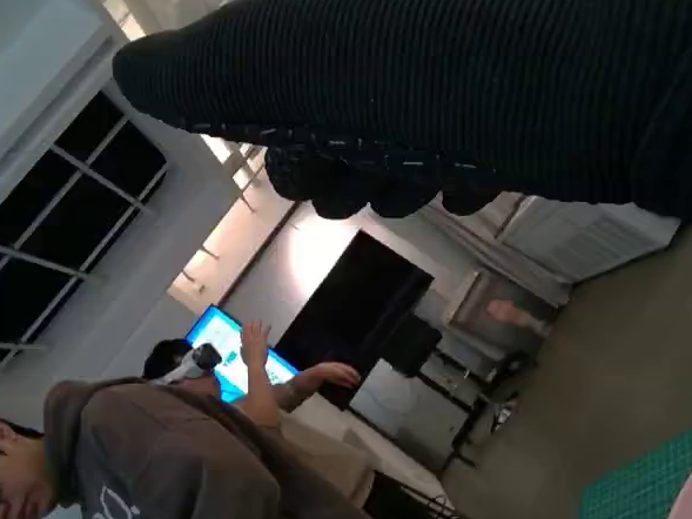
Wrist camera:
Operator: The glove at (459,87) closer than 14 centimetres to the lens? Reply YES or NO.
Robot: YES.
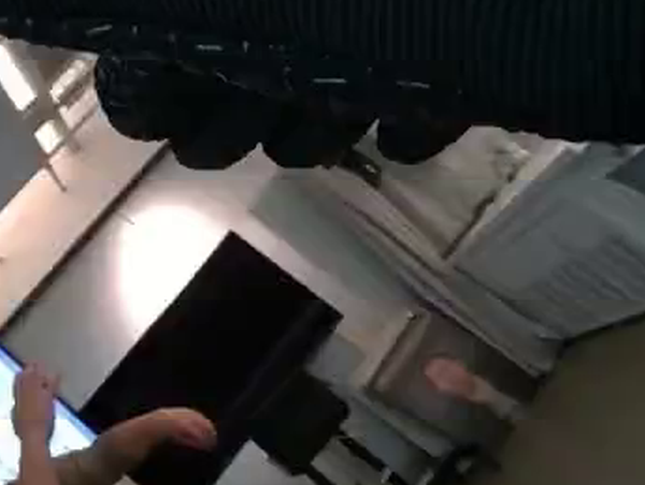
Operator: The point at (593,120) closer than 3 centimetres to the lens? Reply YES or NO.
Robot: NO.
